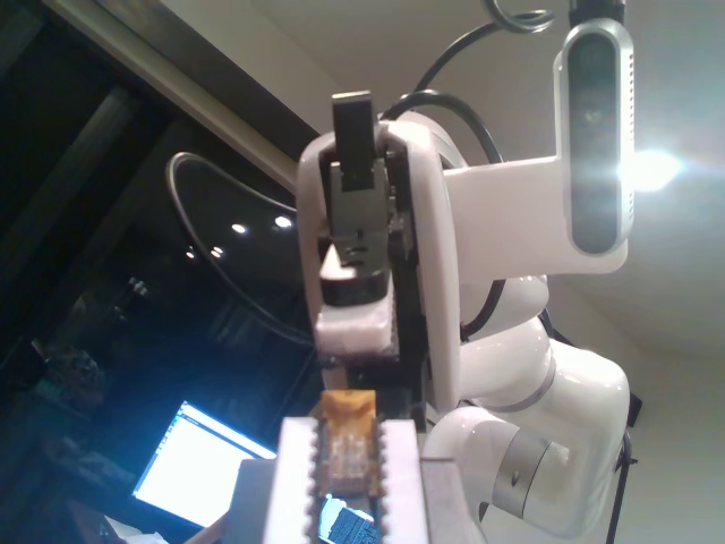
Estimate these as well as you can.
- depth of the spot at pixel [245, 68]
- Approx. 9.5 feet
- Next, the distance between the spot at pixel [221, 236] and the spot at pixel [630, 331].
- Approx. 7.9 feet
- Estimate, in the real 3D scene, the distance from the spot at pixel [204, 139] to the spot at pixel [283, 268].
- Approx. 2.4 feet
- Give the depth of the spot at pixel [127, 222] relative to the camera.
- Approx. 10.4 feet
